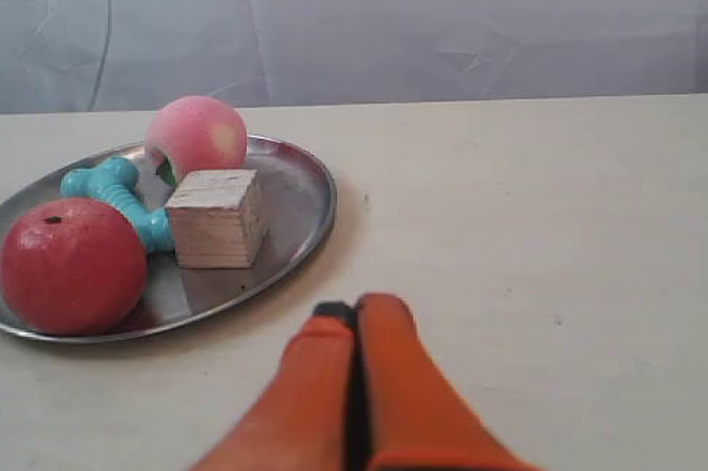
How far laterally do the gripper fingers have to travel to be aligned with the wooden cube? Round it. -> Something like 4 in left.
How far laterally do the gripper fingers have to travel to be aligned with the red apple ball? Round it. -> Something like 6 in left.
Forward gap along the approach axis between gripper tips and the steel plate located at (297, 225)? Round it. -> The steel plate: 15 in.
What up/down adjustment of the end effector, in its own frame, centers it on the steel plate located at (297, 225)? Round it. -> The gripper should go 6 in down.
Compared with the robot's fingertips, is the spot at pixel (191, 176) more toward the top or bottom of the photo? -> The spot at pixel (191, 176) is nearer the top of the photo than the robot's fingertips.
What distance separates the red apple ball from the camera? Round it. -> 16 in, roughly.
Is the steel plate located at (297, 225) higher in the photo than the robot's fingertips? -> Yes.
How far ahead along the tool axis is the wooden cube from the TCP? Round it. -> Still 13 in.
